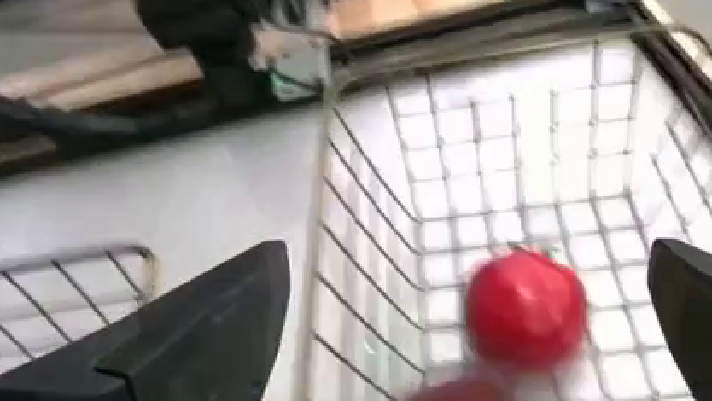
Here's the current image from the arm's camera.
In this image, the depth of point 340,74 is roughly 535 mm.
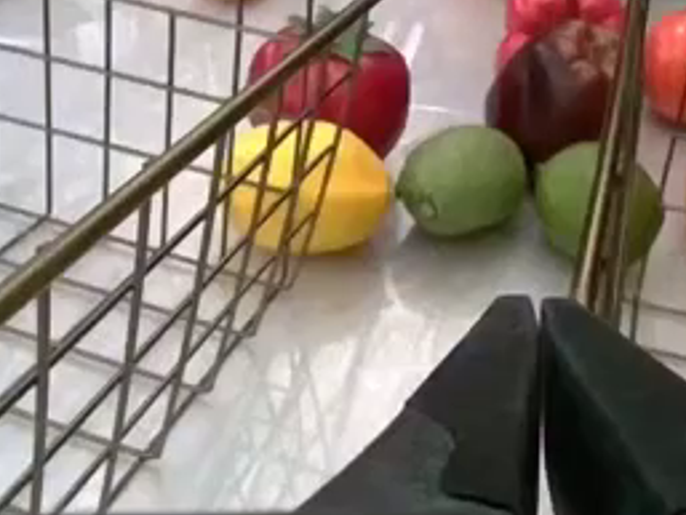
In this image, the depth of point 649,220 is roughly 330 mm.
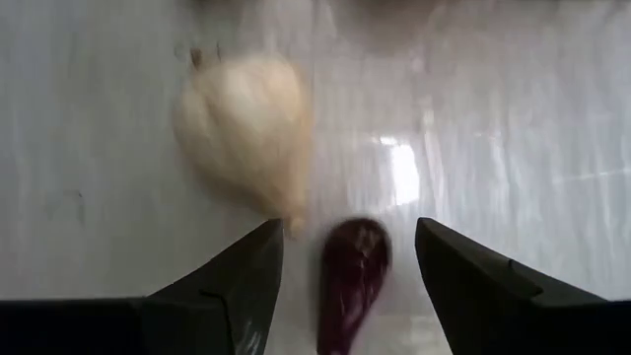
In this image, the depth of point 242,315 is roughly 67 mm.
